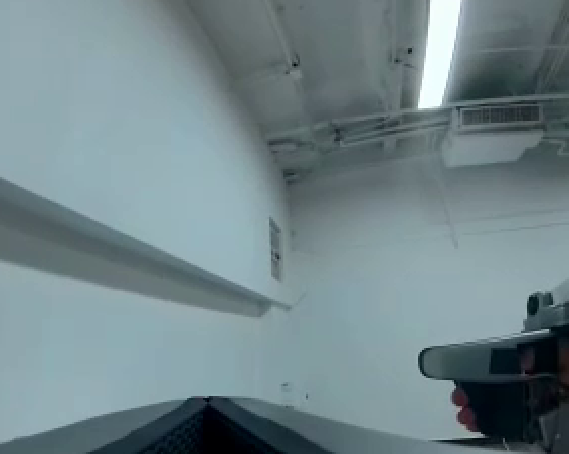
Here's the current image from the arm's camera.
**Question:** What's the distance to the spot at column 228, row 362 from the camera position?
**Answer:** Around 187.3 centimeters.

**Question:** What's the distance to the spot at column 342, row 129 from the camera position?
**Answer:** Around 282.2 centimeters.

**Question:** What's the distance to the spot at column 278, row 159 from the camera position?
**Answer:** Around 342.6 centimeters.

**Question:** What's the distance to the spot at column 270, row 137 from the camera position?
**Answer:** Around 301.6 centimeters.

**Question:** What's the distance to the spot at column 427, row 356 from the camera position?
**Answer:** Around 24.5 centimeters.

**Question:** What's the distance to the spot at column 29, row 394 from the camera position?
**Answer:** Around 55.9 centimeters.

